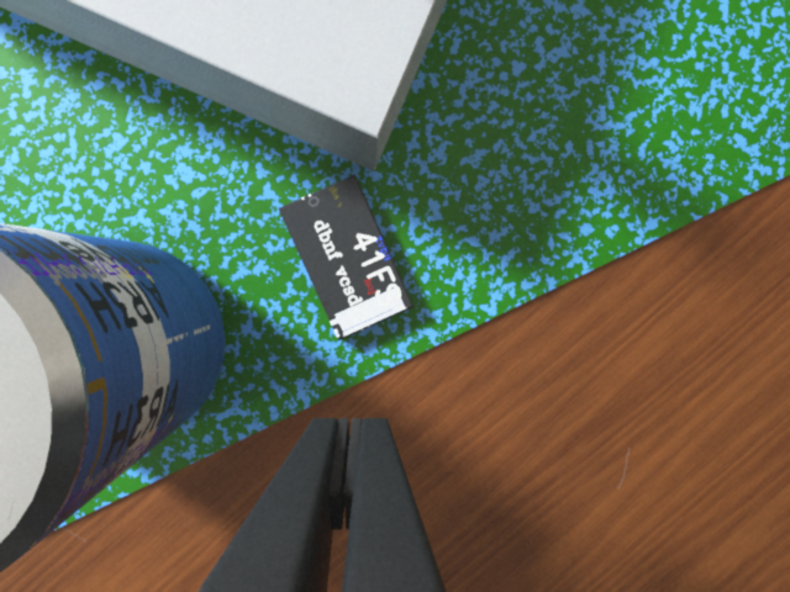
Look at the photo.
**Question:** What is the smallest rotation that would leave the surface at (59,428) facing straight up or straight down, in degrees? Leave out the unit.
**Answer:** 45

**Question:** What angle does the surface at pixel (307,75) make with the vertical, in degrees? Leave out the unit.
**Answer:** 90

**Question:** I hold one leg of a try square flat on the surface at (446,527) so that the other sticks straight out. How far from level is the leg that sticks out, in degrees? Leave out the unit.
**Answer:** 90

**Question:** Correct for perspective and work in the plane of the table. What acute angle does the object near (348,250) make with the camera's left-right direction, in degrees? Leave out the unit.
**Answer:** 66

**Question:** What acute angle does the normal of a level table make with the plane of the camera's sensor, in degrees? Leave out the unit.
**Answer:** 86

